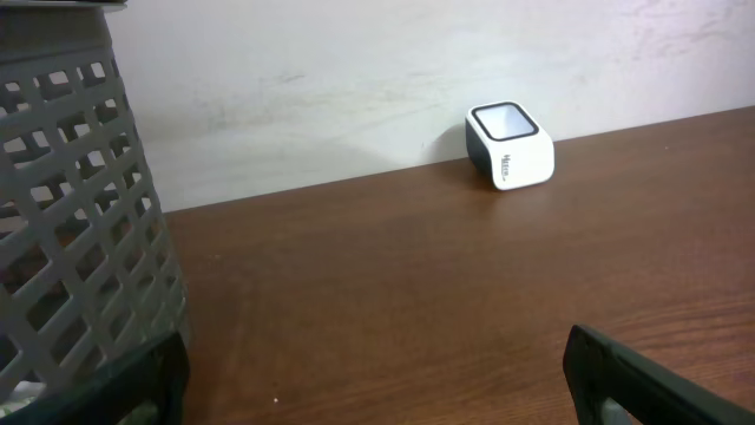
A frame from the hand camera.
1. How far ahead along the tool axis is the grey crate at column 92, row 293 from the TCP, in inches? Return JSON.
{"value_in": 4.1}
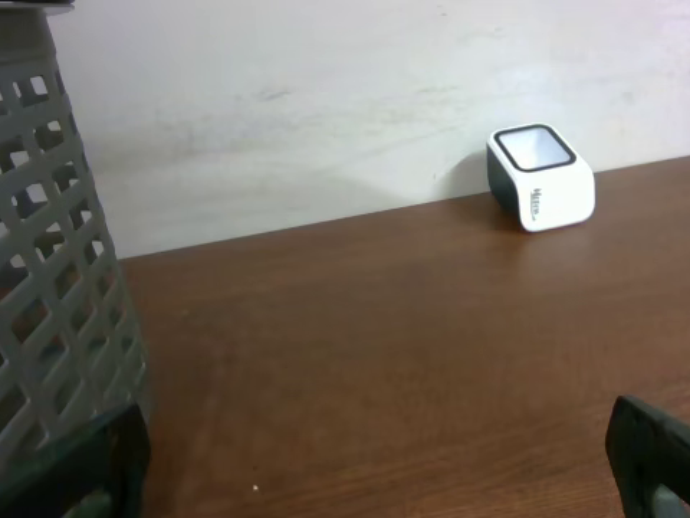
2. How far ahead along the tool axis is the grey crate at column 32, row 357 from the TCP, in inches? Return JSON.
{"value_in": 4.2}
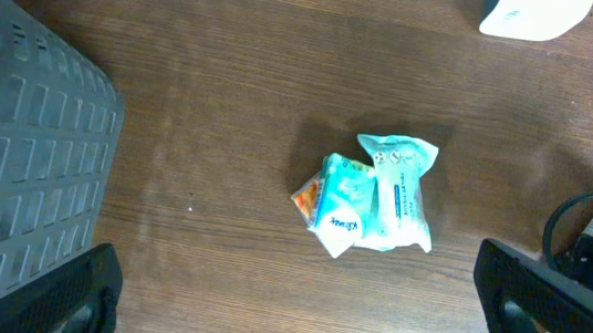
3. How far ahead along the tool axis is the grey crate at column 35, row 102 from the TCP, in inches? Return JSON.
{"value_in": 5.6}
